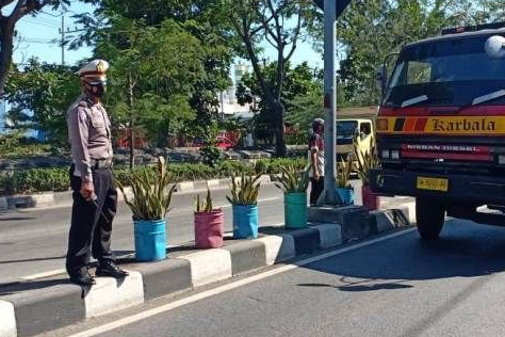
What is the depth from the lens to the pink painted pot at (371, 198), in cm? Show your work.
Opposite edges: (368, 185), (368, 209)
Physical span parallel to the image plane: about 36.6 cm
Span in pixels = 209 - 185 = 24 px
Focal length: about 690 px
Depth = focal length * physical span / span in pixels = 690 * 36.6 / 24 = 1052.2 cm
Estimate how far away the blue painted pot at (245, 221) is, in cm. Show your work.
Opposite edges: (244, 204), (244, 239)
Physical span parallel to the image plane: about 39.2 cm
Span in pixels = 239 - 204 = 35 px
Depth = focal length * physical span / span in pixels = 690 * 39.2 / 35 = 772.8 cm
